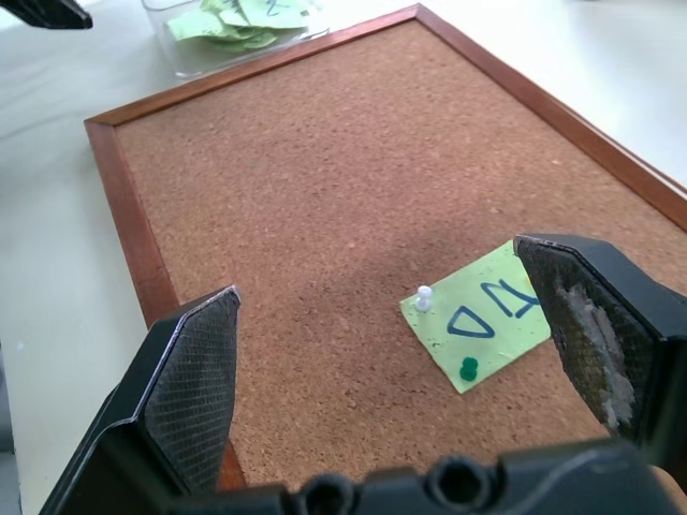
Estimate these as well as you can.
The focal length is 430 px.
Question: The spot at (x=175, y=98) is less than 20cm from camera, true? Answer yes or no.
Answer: No.

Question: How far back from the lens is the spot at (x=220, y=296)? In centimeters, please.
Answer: 9.4

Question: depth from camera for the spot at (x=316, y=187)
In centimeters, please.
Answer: 26.3

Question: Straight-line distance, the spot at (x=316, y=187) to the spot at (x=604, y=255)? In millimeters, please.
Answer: 203

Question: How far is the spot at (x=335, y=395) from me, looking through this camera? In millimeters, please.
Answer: 195

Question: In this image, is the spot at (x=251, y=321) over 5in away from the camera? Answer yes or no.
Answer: Yes.

